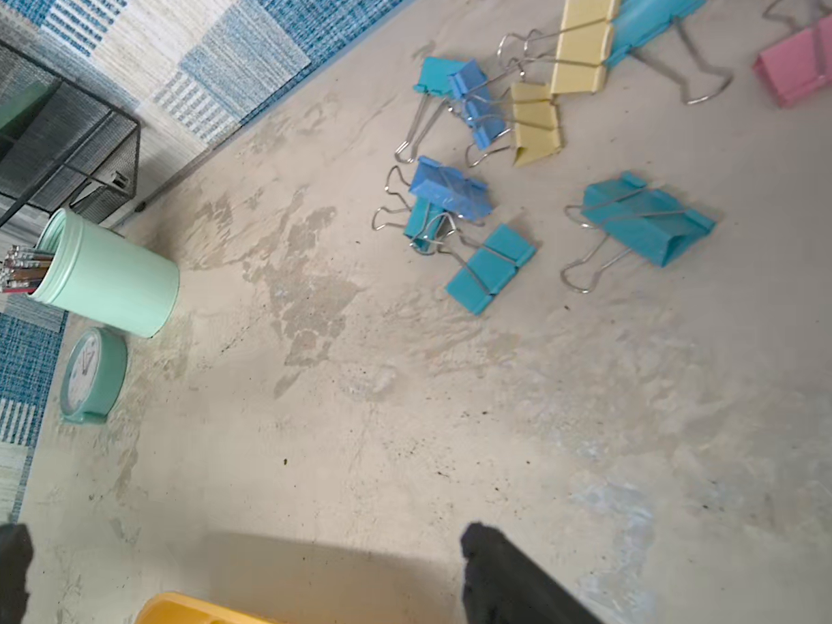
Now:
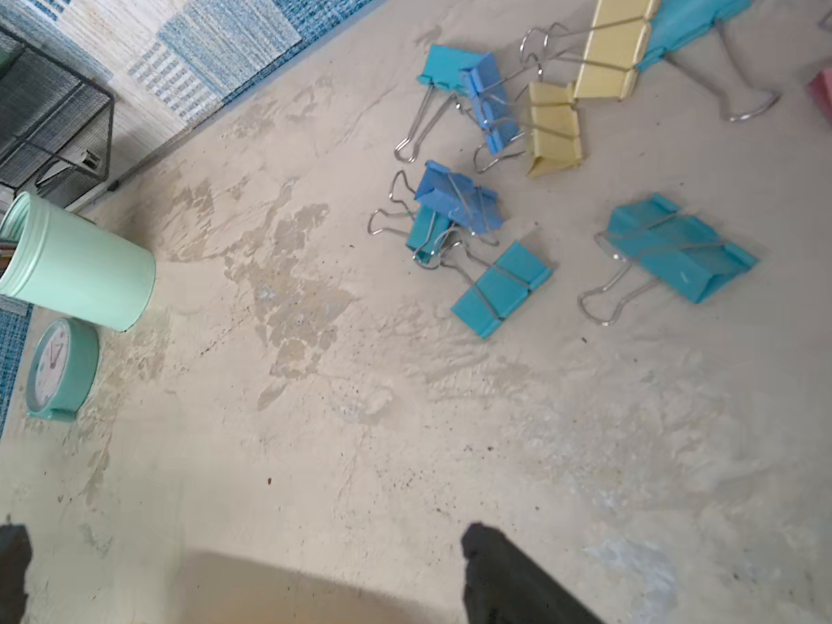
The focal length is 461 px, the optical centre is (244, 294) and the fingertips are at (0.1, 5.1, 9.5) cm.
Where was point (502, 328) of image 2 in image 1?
[493, 304]
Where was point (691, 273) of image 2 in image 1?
[654, 238]
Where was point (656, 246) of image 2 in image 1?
[621, 215]
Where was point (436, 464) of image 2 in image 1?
[436, 431]
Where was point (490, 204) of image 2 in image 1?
[479, 194]
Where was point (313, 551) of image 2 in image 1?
[326, 522]
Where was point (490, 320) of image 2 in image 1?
[482, 297]
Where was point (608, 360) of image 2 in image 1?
[588, 324]
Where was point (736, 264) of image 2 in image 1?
[695, 227]
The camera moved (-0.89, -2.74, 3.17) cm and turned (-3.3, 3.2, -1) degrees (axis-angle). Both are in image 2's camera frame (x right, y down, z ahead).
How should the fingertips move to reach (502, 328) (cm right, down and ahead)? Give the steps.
In image 1: (493, 304)
Lens distortion: small
Without the rotation = (493, 304) rotated by (3.3, -3.2, 1) degrees = (461, 282)
Shift in y = 282 - 328 = -46 px
Pixels from centre = 282 - 294 = -12 px
Depth = (focal length * move down - pixels from centre * move ahead) / shift = (461 * (-2.74) - (-12) * 3.17) / (-46) = (-1263.14 - (-38.04)) / (-46) = -1225.1 / (-46) = 26.6 cm
Right of the camera: about 15.0 cm
Down from the camera: about 1.8 cm
Offset = (right, down, depth) - fingertips = (15.0, 1.8, 26.6) - (0.1, 5.1, 9.5) = (14.9, -3.3, 17.1) cm
Between the fingers? no
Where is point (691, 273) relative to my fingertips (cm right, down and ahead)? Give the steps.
In image 1: (654, 238)
Lens distortion: small
Without the rotation = (654, 238) rotated by (3.3, -3.2, 1) degrees = (614, 221)
Shift in x = 614 - 691 = -77 px
Pixels from centre = 614 - 244 = 370 px
Depth = (focal length * move right - pixels from centre * move ahead) / shift = (461 * (-0.89) - 370 * 3.17) / (-77) = (-410.29 - 1172.9) / (-77) = -1583.19 / (-77) = 20.6 cm
Right of the camera = (x - centre x) * depth / focal length = (691 - 244) * 20.6 / 461 = 20.0 cm
Down from the camera = (y - centre y) * depth / focal length = (273 - 294) * 20.6 / 461 = -0.9 cm
Offset = (right, down, depth) - fingertips = (20.0, -0.9, 20.6) - (0.1, 5.1, 9.5) = (19.9, -6.0, 11.1) cm
Between the fingers? no
